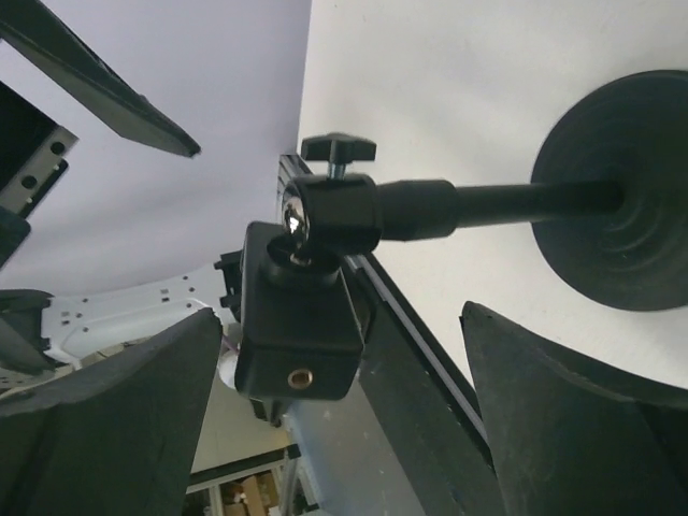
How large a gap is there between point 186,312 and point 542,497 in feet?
1.415

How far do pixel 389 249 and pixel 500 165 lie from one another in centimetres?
17.2

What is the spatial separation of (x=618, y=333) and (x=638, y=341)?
0.010 m

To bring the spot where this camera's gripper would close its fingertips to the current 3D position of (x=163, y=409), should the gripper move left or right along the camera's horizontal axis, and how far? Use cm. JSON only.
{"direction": "left", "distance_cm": 4.3}

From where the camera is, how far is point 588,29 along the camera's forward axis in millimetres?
218

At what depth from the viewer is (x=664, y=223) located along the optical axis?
185 millimetres

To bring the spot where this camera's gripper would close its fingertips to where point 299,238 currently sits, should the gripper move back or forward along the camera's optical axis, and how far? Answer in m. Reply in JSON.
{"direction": "back", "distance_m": 0.019}

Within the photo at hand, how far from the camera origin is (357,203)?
0.130 meters

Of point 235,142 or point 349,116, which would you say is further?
point 235,142

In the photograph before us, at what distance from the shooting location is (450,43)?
0.317m

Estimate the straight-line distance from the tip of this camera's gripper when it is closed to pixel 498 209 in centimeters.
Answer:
7.3

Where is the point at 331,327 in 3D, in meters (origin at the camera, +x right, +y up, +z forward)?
(-0.004, -0.019, 0.126)

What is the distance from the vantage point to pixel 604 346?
0.742 feet

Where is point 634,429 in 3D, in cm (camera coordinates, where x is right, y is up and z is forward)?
(4.4, -2.5, 6.3)

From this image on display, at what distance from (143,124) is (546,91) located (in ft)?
0.716

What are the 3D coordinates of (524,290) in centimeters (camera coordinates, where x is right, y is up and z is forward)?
(11.7, -1.8, 27.5)

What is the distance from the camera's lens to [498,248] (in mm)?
292

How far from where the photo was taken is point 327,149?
124 mm

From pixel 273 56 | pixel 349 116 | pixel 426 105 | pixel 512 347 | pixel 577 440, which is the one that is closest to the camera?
pixel 577 440

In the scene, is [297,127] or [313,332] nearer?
[313,332]

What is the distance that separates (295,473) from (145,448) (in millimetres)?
895

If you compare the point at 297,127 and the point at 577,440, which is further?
the point at 297,127

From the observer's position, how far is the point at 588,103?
21.1 centimetres

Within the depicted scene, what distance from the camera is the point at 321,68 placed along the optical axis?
0.558m

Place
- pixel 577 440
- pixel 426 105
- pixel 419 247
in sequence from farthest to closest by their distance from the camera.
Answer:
pixel 419 247, pixel 426 105, pixel 577 440

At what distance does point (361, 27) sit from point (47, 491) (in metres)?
0.480

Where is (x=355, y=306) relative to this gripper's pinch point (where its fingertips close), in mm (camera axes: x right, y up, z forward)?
(14, -35, 365)
